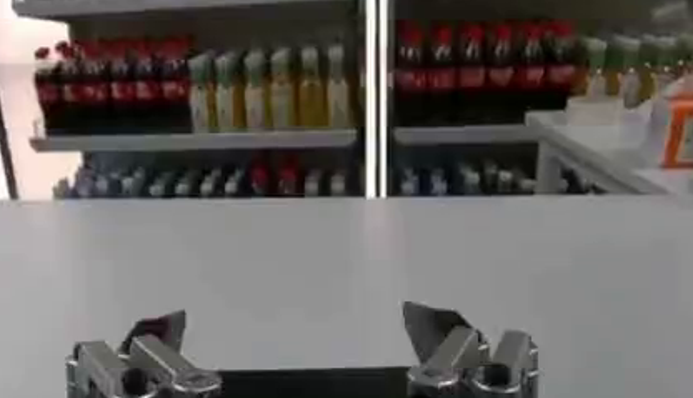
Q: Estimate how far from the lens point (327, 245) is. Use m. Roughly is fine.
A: Close to 0.56 metres.
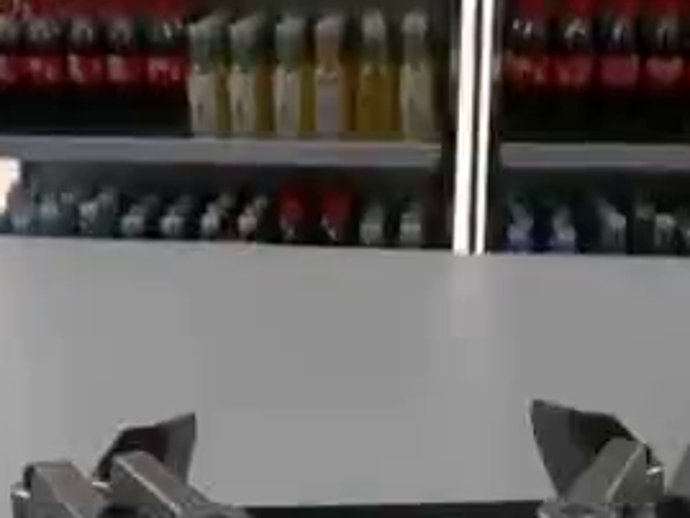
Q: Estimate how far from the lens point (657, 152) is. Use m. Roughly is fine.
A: Close to 1.34 metres.
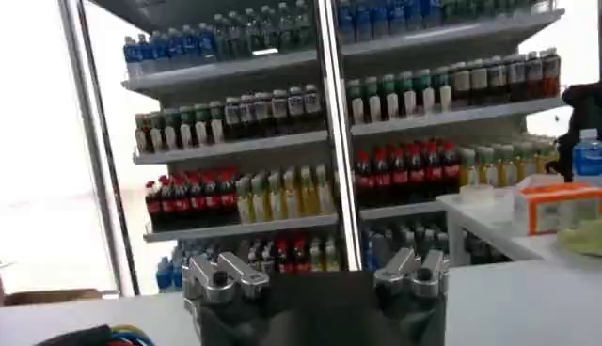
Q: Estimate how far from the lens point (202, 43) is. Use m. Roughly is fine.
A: Close to 1.39 metres.
